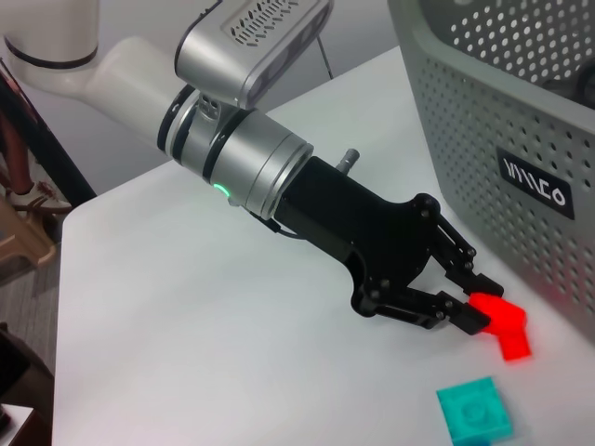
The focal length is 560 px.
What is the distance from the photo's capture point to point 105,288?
21.10 inches

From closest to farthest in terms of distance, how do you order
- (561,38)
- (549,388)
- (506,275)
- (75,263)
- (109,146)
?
(549,388) → (506,275) → (561,38) → (75,263) → (109,146)

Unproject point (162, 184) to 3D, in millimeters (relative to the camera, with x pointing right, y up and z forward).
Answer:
(-163, 48, 654)

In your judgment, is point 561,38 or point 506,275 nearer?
point 506,275

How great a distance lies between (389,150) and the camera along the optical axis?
1.782 feet

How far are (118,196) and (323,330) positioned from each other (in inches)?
14.68

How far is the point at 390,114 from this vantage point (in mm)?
590

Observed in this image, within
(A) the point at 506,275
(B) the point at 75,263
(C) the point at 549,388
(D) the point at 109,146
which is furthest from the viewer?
(D) the point at 109,146

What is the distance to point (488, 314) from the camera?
342 mm

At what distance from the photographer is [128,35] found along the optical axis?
0.73 meters

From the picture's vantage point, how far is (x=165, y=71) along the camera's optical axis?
1.074ft

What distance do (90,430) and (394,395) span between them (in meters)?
0.22

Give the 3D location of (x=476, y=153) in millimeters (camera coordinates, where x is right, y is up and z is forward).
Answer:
(101, 42, 331)

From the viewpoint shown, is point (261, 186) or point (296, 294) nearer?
point (261, 186)

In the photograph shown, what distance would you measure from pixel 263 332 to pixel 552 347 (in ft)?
0.64

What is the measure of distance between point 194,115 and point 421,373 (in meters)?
0.20

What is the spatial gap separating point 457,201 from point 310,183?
13.8 cm

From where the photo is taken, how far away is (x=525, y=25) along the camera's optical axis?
17.15 inches

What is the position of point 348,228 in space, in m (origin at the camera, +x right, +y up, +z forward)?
(0.025, -0.001, 0.318)

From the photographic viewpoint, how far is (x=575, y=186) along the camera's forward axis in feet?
0.83

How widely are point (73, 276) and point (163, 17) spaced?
1.182 feet

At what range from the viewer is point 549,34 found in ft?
1.46

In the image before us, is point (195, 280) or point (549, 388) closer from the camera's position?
point (549, 388)
